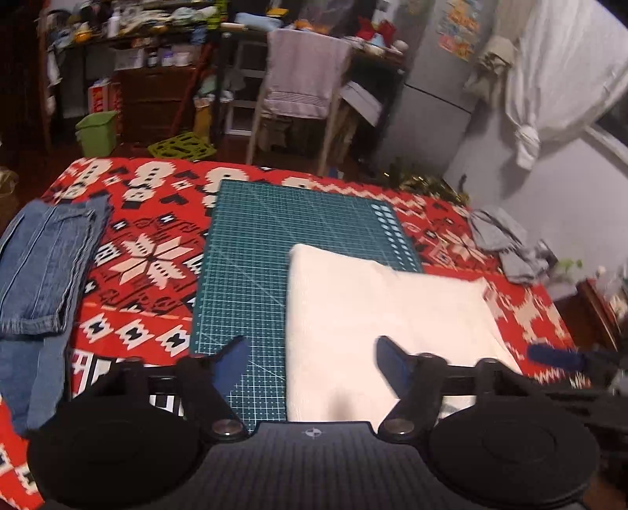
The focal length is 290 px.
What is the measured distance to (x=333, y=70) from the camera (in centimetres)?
93.6

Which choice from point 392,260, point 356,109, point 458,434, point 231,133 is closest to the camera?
point 458,434

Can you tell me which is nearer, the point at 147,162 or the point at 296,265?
the point at 296,265

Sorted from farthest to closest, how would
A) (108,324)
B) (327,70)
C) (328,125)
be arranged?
(328,125), (327,70), (108,324)

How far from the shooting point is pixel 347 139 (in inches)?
63.92

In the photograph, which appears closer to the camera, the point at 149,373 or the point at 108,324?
the point at 149,373

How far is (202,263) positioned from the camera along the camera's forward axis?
0.32m

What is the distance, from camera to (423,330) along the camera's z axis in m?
0.31

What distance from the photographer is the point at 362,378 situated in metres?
0.25

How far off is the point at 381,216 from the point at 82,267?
44.6cm

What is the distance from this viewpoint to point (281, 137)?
62.72 inches

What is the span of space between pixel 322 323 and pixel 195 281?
147mm

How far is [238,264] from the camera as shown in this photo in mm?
332

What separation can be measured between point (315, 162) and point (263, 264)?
1.42 metres

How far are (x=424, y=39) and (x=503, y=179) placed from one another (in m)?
0.89

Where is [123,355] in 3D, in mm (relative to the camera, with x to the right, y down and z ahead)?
(-177, 75, 221)

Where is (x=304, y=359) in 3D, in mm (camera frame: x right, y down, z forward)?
(-9, 74, 244)

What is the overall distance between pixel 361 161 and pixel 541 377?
1.62 metres

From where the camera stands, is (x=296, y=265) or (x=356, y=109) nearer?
(x=296, y=265)

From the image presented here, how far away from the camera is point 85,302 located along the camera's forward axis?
24.1 centimetres

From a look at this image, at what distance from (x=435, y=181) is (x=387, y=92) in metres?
0.60

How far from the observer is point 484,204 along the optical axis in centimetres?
150.0

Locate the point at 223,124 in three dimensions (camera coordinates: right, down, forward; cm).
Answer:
(-57.7, -94.6, 161.8)
